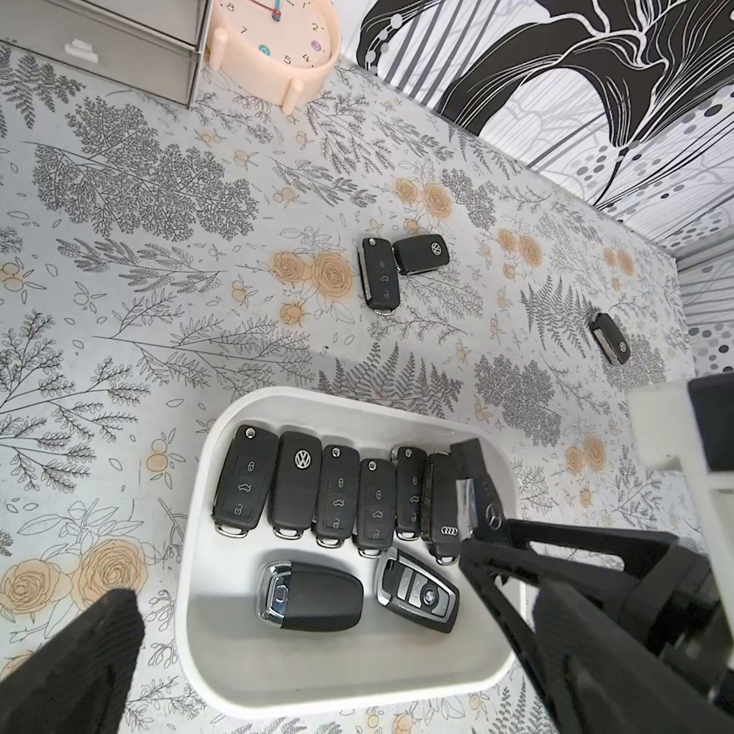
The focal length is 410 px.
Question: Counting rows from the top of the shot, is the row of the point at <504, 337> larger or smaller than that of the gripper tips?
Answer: smaller

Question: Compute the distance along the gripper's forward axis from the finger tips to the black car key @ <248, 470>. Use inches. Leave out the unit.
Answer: 6.3

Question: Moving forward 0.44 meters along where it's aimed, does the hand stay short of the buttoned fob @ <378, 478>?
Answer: no

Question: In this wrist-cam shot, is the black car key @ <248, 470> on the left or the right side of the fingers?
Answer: left

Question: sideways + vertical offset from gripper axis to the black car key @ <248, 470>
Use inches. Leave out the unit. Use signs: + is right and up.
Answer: [-2.2, -3.8]

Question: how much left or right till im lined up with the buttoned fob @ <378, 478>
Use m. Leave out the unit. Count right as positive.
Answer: 0.039

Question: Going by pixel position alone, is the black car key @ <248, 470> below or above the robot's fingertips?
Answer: above

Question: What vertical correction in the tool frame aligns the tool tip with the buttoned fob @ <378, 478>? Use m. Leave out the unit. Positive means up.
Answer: -0.130

